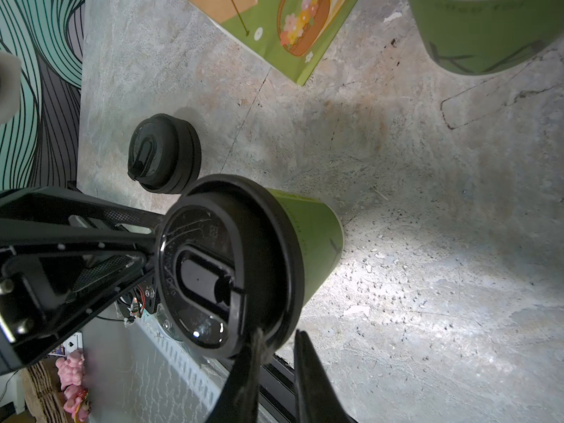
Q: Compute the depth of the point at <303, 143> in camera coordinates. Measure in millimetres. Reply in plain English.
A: Judging by eye, the point at <303, 143> is 216 mm from the camera.
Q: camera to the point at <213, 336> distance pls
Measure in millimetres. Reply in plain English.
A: The distance from the camera to the point at <213, 336> comes out to 105 mm.
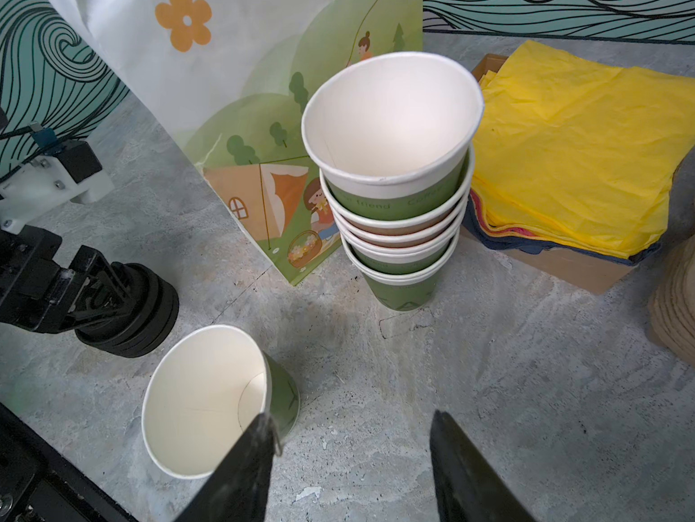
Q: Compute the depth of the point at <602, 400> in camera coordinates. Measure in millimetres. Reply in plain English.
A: Judging by eye, the point at <602, 400> is 256 mm from the camera.
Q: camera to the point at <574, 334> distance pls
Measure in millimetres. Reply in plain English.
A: The distance from the camera to the point at <574, 334> comes out to 280 mm.
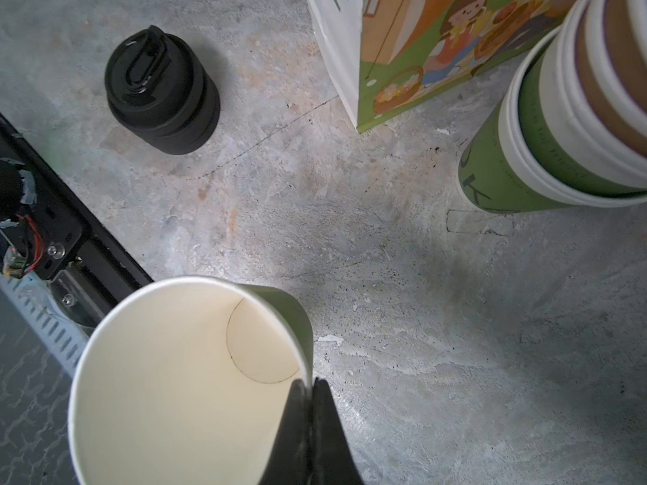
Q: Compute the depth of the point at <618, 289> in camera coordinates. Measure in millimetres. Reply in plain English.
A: Judging by eye, the point at <618, 289> is 244 mm from the camera.
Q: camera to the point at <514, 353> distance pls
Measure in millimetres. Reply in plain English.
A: The distance from the camera to the point at <514, 353> comes out to 246 mm.
